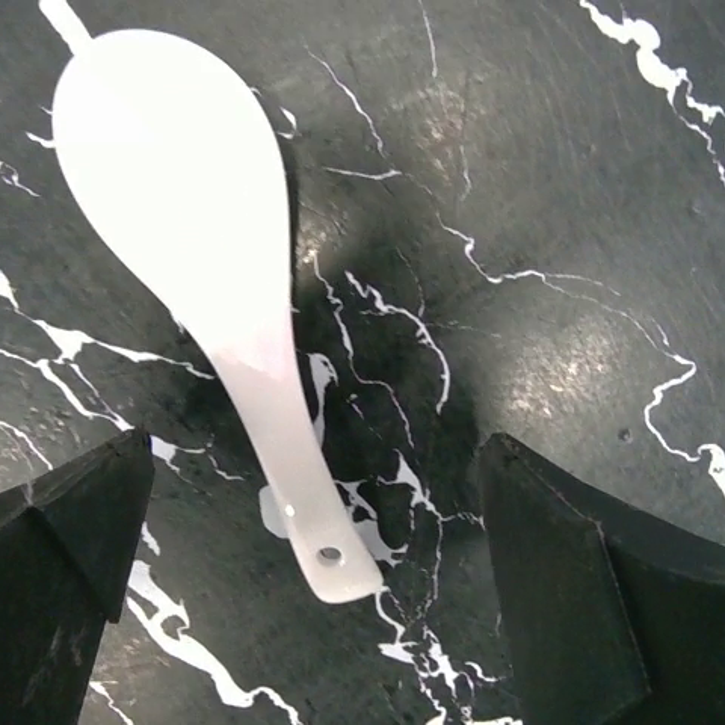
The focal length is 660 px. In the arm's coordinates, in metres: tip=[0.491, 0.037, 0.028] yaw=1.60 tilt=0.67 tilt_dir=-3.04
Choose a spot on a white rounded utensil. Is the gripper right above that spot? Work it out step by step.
White rounded utensil: at (168, 154)
Going straight down, the gripper lands at: (314, 435)
Gap right in the image ≈ -0.031 m
Gap up in the image ≈ 0.064 m
Image right, in the arm's axes = (cos(yaw), sin(yaw)) = (cos(1.60), sin(1.60)) = (-0.029, 1.000)
Image up, in the arm's axes = (-sin(yaw), cos(yaw)) = (-1.000, -0.029)
Move = gap right × image right + gap up × image up = -0.031 × (-0.029, 1.000) + 0.064 × (-1.000, -0.029) = (-0.063, -0.033) m
Target = tip + move = (0.491, 0.037) + (-0.063, -0.033) = (0.428, 0.004) m
Distance to move = √((-0.063)² + (-0.033)²) = 0.071 m
Lined up (within 0.02 m)? 0.071 ≥ 0.02, so no
